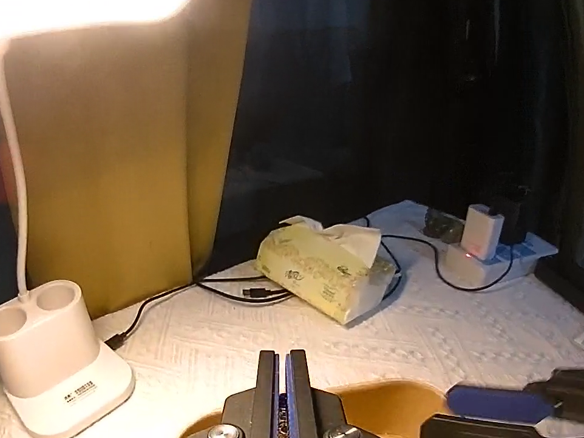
Q: Going by the picture, should the white desk lamp be shifted right or left to make it more off-centre?
A: left
Q: Drag the white desk lamp horizontally toward the nearest side edge of the frame. Which of its sides is at the front, left or right?
A: left
